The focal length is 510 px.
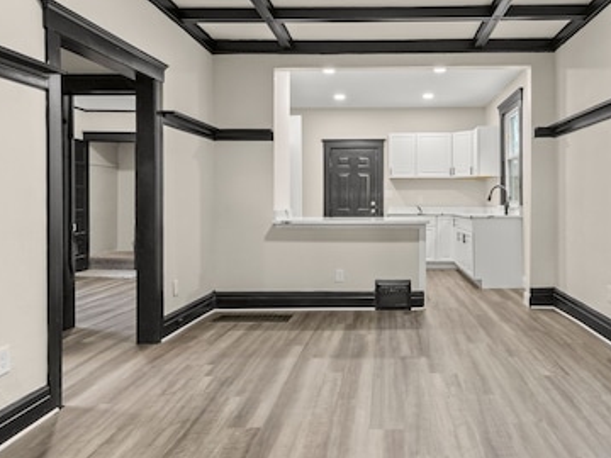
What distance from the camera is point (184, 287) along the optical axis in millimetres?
4461

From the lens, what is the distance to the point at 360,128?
8465mm

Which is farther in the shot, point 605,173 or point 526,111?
point 526,111

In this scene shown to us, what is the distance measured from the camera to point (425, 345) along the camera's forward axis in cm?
370

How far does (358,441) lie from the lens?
2300mm

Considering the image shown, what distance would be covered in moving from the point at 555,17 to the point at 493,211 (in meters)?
3.98

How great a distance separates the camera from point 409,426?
241 centimetres

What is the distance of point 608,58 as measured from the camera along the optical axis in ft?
11.0

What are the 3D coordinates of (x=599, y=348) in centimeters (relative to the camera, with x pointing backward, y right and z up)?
(-335, 206, -84)

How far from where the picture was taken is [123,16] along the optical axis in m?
3.38

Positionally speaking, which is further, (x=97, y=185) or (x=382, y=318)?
(x=97, y=185)

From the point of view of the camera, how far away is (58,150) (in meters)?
2.80

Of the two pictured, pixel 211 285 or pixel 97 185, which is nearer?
pixel 211 285

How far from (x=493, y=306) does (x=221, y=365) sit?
2714mm

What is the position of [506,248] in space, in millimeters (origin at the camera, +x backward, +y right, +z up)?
(-5768, 2383, -229)

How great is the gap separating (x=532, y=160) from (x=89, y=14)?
3.69 m

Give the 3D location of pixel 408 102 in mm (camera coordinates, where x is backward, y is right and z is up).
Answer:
(-7734, 1623, 1983)

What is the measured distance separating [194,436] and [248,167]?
2.91 meters

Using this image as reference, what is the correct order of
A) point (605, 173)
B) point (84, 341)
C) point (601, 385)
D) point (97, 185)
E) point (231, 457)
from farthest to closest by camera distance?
1. point (97, 185)
2. point (84, 341)
3. point (605, 173)
4. point (601, 385)
5. point (231, 457)

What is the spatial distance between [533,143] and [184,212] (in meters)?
3.19

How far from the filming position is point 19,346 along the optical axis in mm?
2595

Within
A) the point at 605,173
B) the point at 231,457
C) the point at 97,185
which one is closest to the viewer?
the point at 231,457

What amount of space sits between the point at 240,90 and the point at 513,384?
11.5 feet
